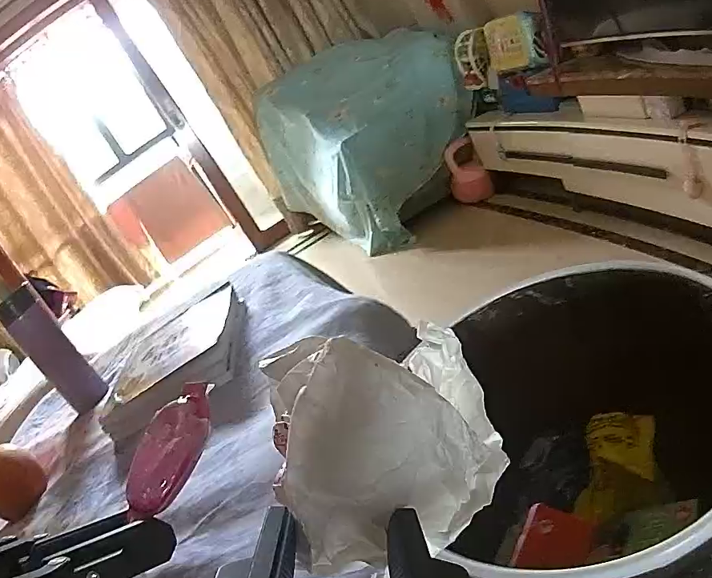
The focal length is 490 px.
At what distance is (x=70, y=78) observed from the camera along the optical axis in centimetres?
283.5

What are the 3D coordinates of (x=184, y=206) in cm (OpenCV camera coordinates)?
(-122.1, -63.4, 343.5)

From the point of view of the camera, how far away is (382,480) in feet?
0.388

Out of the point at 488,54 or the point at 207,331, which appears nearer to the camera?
the point at 207,331

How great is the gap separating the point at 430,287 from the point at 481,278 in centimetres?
16.3

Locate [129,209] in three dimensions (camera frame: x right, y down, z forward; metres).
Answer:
(-1.605, -0.637, 3.301)

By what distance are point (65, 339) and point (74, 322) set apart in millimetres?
1813

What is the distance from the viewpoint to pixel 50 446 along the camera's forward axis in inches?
20.88

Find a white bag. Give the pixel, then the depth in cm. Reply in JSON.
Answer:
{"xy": [375, 452], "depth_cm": 12.1}

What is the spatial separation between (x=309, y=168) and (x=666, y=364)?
1.981m

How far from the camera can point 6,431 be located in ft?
4.714

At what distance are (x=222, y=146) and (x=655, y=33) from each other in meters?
2.073

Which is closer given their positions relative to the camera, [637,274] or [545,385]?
[637,274]

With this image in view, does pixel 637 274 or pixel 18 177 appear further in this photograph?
pixel 18 177

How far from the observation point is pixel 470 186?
1.789 meters

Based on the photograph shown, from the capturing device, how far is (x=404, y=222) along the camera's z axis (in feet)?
6.239

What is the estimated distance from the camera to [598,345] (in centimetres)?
27.0

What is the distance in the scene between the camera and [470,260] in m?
1.485

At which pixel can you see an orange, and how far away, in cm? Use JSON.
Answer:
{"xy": [11, 480], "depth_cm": 42.0}
